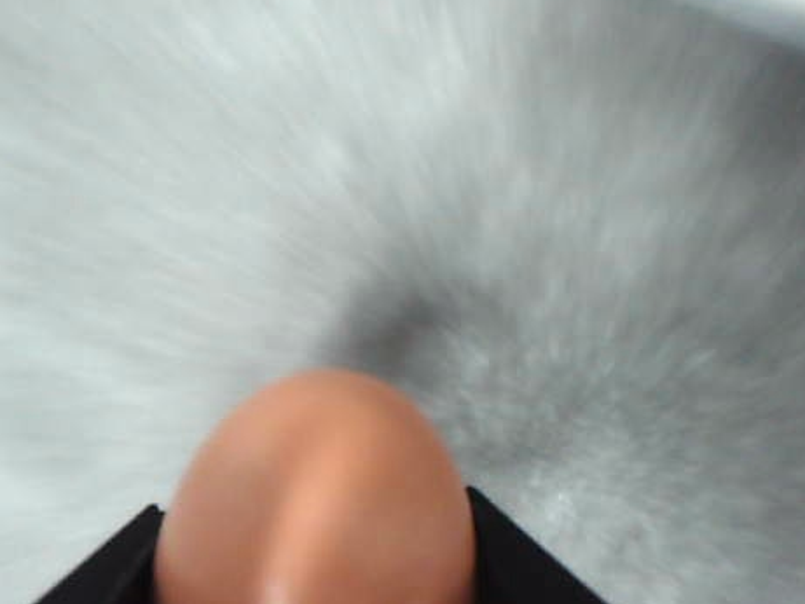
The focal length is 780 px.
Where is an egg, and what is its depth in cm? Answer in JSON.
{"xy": [315, 557], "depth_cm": 8.2}
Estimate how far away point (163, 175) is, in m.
0.157
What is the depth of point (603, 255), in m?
0.145
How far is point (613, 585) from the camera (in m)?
0.149
